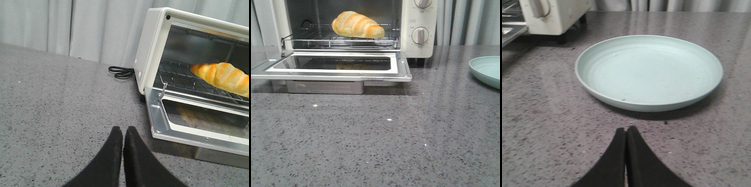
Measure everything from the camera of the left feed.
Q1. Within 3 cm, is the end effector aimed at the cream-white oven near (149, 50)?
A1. No.

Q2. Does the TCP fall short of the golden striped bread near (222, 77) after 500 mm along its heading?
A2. No.

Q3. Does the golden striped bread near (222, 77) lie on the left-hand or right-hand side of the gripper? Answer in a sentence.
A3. Compared with the jaws, the golden striped bread near (222, 77) is off to the right.

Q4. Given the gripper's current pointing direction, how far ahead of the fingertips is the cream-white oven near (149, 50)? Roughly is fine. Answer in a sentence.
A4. In the pointing direction, the distance still to close between the jaws and the cream-white oven near (149, 50) is 29 cm.

